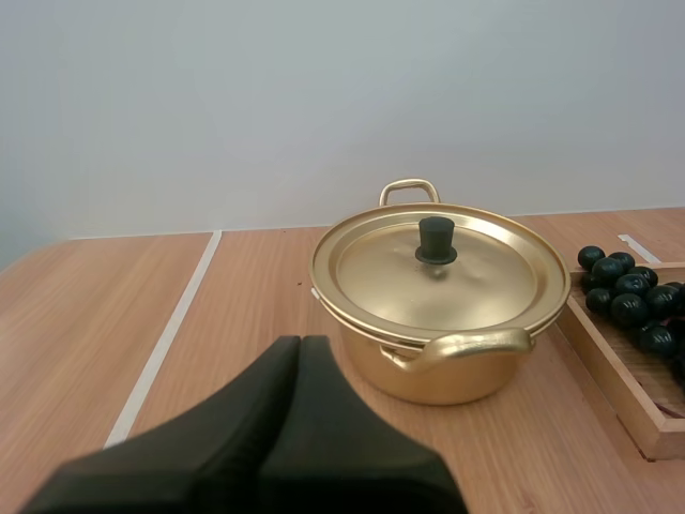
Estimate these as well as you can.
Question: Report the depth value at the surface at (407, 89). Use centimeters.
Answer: About 41.9 centimetres

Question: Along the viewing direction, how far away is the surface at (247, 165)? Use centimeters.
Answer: About 45.8 centimetres

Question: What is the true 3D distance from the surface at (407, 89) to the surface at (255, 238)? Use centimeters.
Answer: About 23.2 centimetres

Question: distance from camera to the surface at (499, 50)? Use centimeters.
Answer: About 40.2 centimetres

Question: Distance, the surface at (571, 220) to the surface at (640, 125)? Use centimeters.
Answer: About 12.0 centimetres

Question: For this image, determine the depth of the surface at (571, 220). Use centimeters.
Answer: About 48.2 centimetres

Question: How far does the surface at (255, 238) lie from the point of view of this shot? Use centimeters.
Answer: About 48.1 centimetres

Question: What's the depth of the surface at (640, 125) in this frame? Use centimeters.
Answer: About 44.6 centimetres

